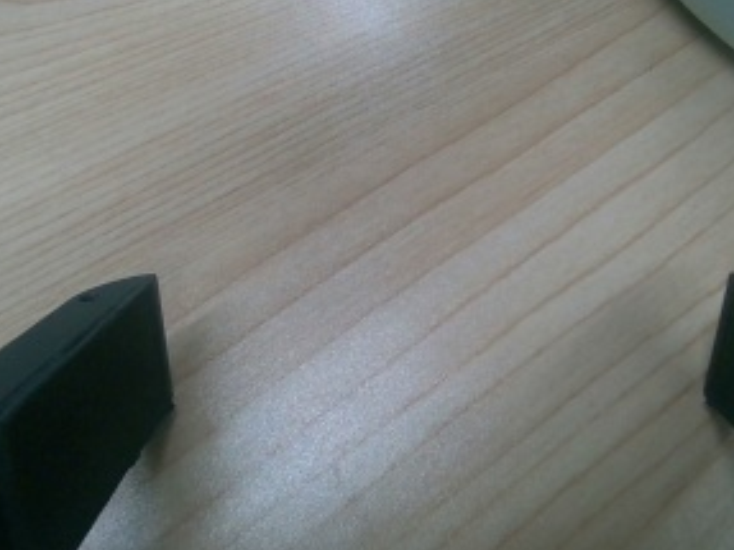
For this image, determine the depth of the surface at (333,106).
13.2 cm
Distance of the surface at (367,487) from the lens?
9.8 cm
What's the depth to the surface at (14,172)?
12.4 cm
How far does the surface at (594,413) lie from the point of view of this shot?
10.2 cm
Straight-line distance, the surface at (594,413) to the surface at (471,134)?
6.6 cm
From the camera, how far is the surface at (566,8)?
14.8 cm
